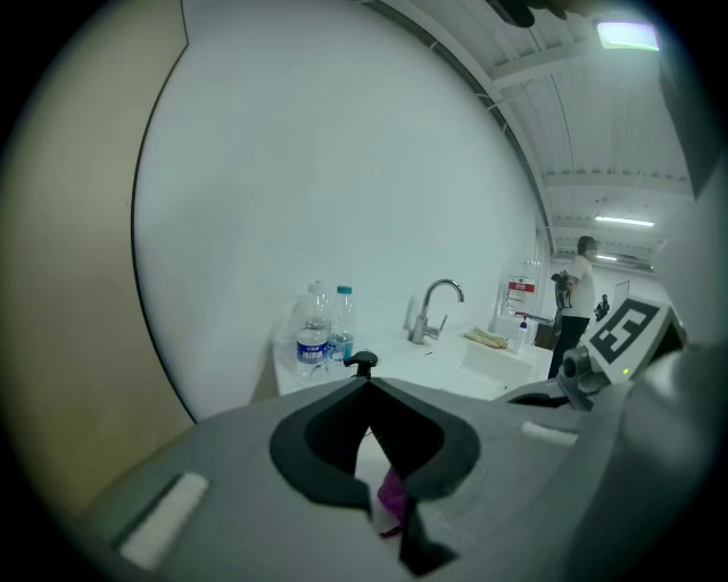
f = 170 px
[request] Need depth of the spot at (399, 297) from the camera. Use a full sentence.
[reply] From the lens, the spot at (399, 297) is about 63.0 cm away.
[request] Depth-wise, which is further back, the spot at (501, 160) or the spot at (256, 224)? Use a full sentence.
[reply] From the camera's viewpoint, the farther of the spot at (501, 160) and the spot at (256, 224) is the spot at (501, 160).
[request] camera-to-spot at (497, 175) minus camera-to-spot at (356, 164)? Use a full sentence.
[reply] Subtracting the depth of the spot at (356, 164) from that of the spot at (497, 175) gives 57.8 cm.
